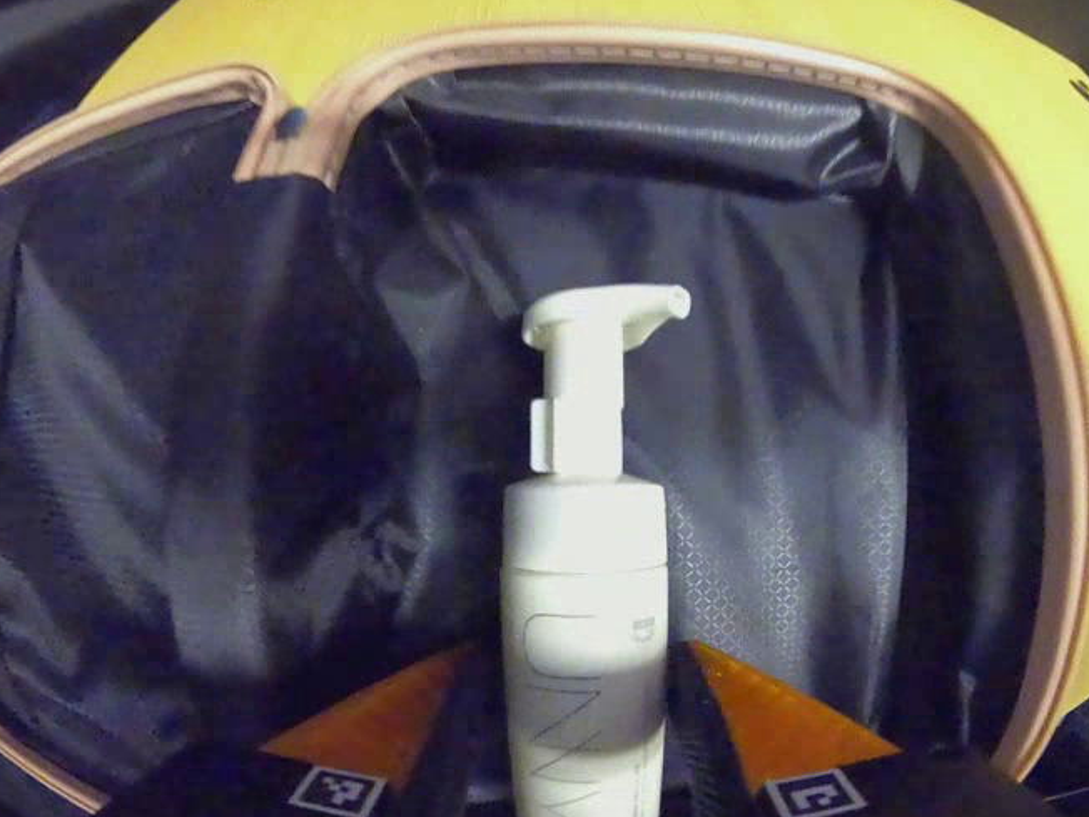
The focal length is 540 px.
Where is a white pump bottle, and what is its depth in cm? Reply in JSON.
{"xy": [583, 580], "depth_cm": 10.7}
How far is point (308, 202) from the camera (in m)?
0.119
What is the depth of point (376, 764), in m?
0.071
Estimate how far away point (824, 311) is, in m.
0.172
